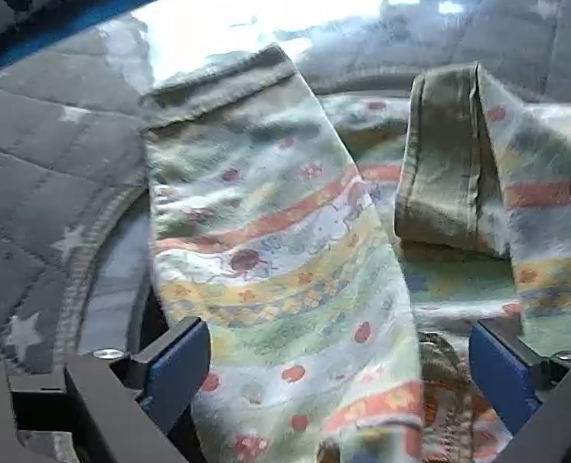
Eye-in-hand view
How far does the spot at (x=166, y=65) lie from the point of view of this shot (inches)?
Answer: around 15.3 in
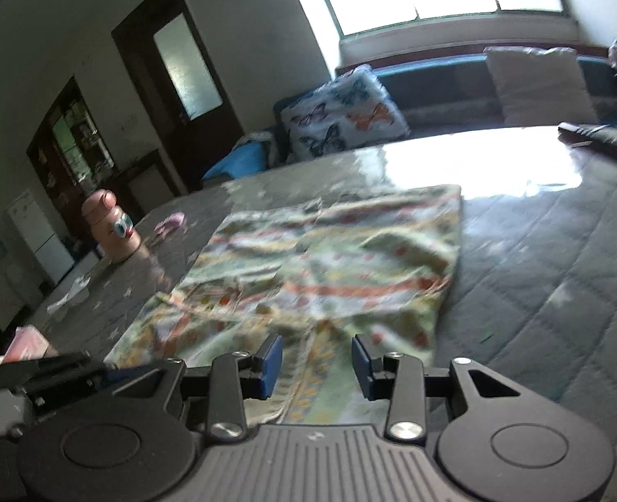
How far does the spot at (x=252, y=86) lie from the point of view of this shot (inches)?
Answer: around 75.5 in
